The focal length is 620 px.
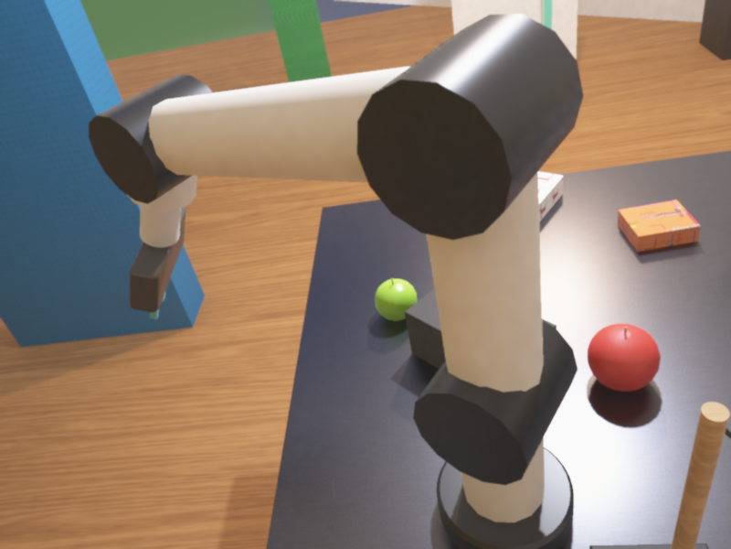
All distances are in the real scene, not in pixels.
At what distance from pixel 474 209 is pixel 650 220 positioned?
684 mm

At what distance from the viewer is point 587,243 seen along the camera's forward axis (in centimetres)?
96.0

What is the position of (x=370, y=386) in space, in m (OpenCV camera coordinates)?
(0.007, 0.145, 0.802)

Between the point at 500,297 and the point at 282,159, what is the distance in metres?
0.198

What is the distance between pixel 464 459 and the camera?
522 mm

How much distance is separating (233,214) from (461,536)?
2340 millimetres

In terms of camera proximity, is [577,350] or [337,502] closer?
[337,502]

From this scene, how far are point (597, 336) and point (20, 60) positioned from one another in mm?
1598

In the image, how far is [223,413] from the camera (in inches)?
71.26

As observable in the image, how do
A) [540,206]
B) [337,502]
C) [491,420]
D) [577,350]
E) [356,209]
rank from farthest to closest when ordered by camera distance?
[356,209] → [540,206] → [577,350] → [337,502] → [491,420]

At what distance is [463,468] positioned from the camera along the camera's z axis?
0.531m

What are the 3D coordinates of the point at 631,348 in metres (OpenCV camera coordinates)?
(0.294, 0.081, 0.685)

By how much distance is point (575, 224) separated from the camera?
100.6cm

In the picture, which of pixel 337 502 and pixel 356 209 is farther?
pixel 356 209

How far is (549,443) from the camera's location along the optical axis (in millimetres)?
687

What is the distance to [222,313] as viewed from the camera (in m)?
2.196

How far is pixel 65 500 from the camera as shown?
1656mm

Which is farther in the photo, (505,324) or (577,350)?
(577,350)

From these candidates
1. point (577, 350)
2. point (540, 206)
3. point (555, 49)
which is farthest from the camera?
point (540, 206)

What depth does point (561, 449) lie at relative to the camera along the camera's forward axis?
677mm

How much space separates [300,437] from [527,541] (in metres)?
0.299

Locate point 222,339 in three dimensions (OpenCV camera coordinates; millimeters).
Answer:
(-480, 219, 2078)

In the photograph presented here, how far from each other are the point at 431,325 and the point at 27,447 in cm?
159.0
